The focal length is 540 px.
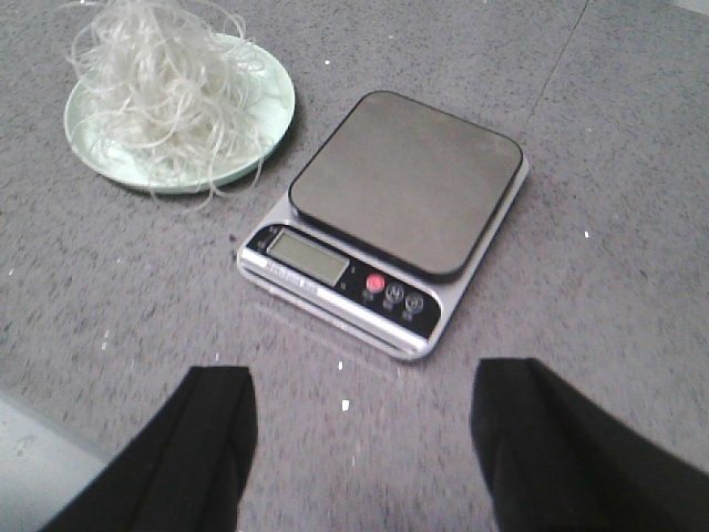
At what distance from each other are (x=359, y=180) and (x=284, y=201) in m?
0.06

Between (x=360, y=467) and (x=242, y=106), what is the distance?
29.0cm

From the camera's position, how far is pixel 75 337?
358 mm

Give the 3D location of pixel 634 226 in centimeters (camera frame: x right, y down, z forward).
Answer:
(21.7, -2.0, 42.2)

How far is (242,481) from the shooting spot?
0.369 ft

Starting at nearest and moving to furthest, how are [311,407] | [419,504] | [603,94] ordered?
[419,504]
[311,407]
[603,94]

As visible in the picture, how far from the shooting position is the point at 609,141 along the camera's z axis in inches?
18.60

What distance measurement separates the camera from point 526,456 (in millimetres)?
84

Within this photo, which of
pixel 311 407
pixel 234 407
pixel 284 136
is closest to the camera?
pixel 234 407

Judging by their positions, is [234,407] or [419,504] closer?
[234,407]

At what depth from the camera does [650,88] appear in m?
0.51

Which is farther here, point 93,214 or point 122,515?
point 93,214

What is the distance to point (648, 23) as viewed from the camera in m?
0.57

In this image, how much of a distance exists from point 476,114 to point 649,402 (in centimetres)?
26.9

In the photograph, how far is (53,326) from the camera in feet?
1.19

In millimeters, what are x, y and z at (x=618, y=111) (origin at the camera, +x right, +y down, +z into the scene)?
(240, -127, 494)

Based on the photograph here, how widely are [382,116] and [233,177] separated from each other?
0.411ft

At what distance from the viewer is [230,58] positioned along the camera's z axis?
432 mm

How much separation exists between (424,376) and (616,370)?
0.12m

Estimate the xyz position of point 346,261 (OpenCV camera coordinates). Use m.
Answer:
(-0.003, 0.005, 0.370)

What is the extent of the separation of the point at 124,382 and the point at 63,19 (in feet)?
1.29

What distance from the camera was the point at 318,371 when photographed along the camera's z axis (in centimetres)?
35.0
